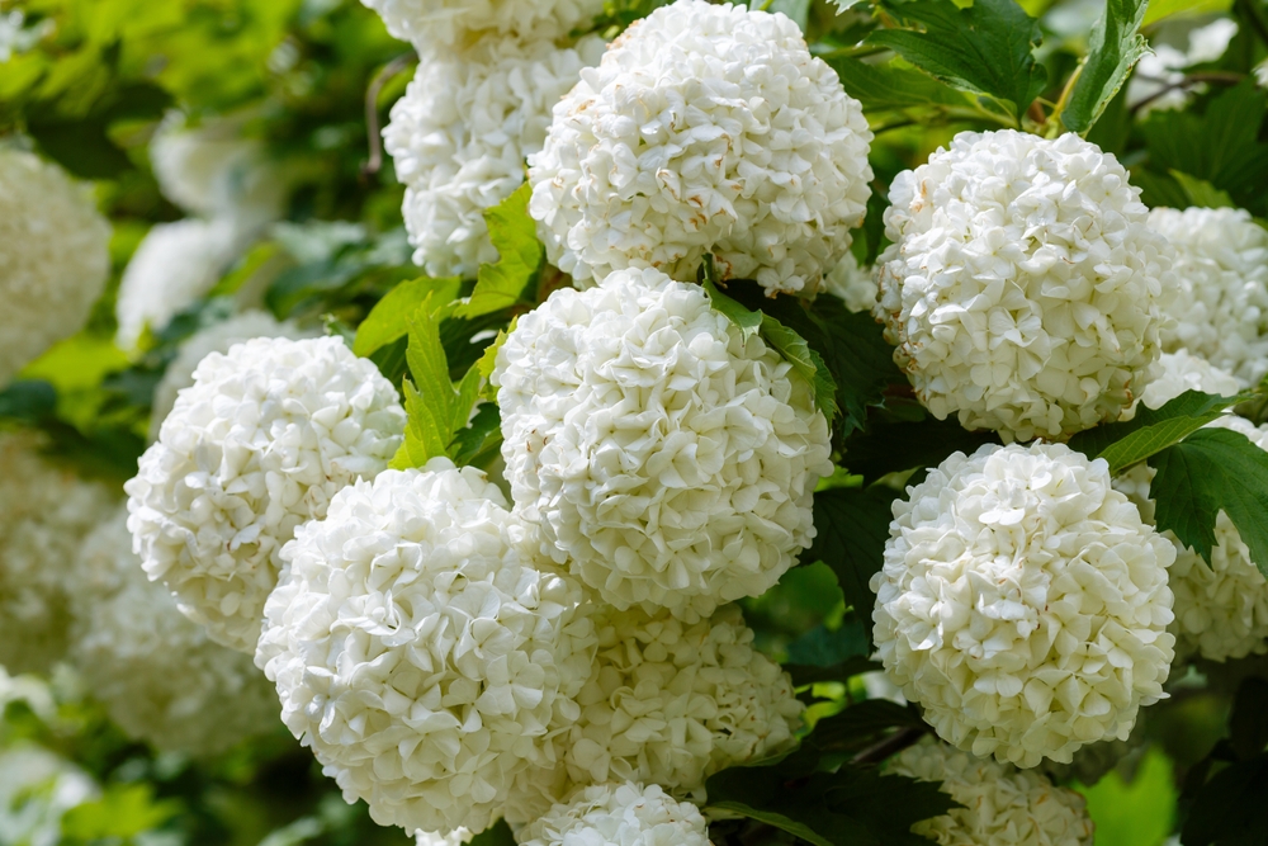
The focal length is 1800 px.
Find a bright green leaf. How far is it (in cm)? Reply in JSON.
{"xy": [510, 258], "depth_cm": 39.9}
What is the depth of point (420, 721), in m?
0.344
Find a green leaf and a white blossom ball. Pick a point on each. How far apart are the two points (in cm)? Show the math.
Green leaf: pixel (1151, 429), depth: about 35.1 cm
White blossom ball: pixel (424, 646), depth: about 34.6 cm
Difference across the image: about 14.8 cm
Depth difference = 35.1 - 34.6 = 0.5 cm
Distance = sqrt(difference across the image^2 + depth difference^2) = sqrt(14.8^2 + 0.5^2) = 14.8 cm
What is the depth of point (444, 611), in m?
0.349
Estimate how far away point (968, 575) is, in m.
0.336
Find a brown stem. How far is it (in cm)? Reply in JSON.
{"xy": [374, 110], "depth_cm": 48.4}
